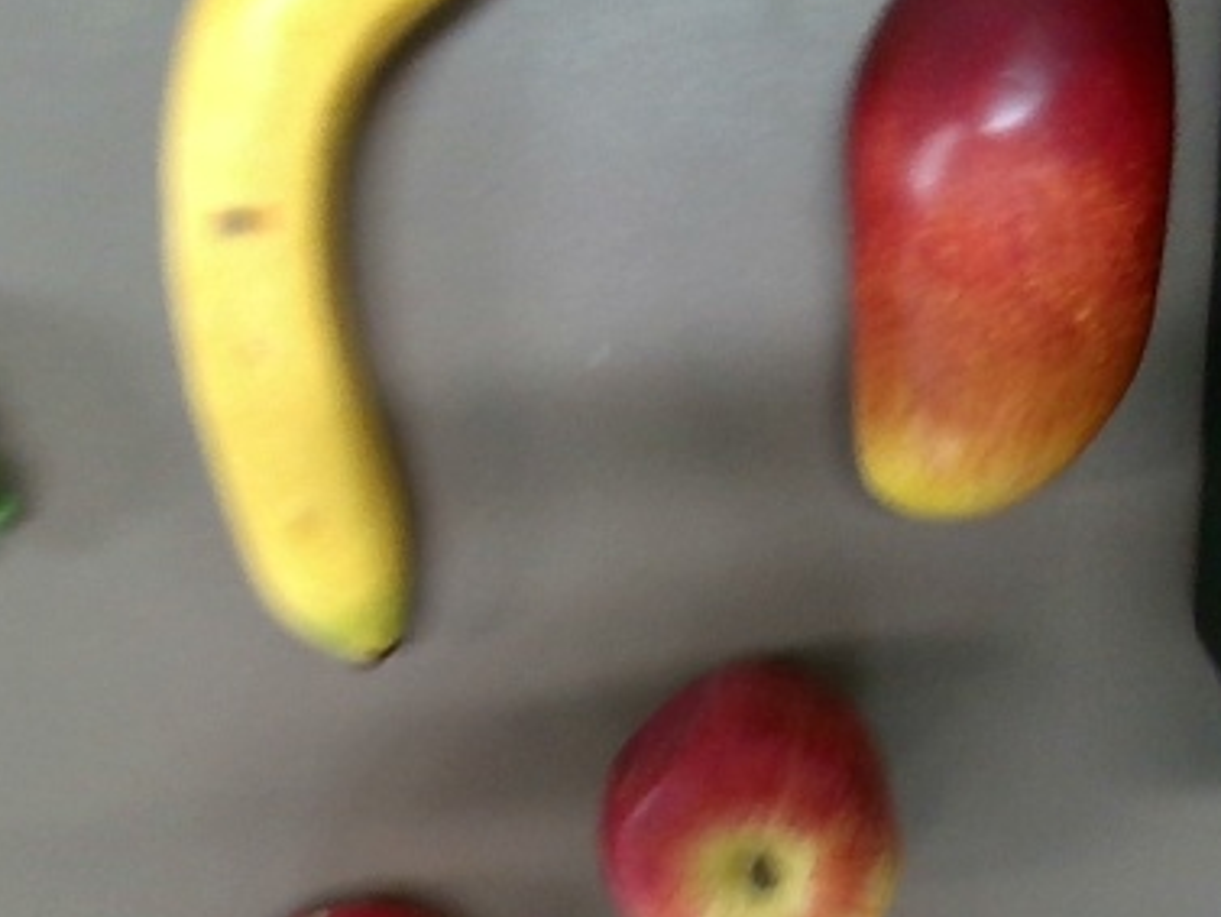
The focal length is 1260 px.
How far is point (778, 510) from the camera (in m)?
0.305
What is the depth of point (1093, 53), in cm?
21.8
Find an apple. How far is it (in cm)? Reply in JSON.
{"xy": [746, 834], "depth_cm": 27.0}
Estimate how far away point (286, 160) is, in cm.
25.3
